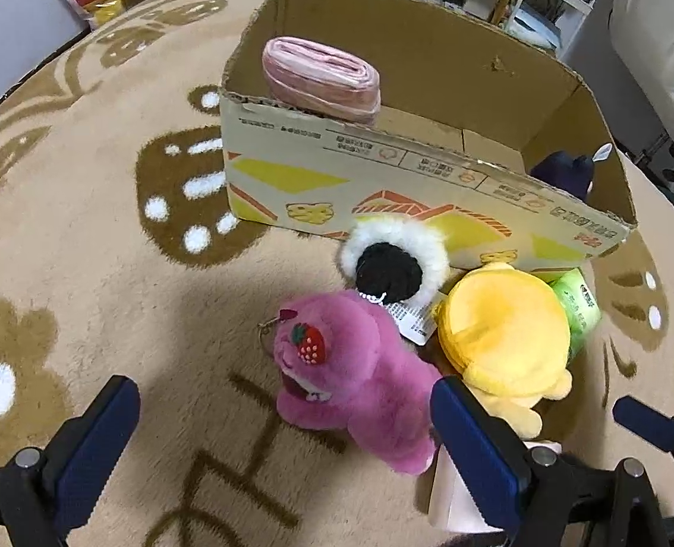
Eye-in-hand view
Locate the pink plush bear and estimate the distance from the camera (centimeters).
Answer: column 350, row 382, 16.1 centimetres
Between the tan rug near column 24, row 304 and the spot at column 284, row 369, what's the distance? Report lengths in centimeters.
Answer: Around 17.5 centimetres.
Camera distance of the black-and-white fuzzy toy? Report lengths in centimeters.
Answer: Around 19.9 centimetres.
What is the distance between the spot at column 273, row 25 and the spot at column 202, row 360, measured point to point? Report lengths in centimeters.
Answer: Around 21.0 centimetres.
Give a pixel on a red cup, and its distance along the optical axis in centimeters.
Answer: Not in view.
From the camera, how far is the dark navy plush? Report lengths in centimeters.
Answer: Around 16.6 centimetres.
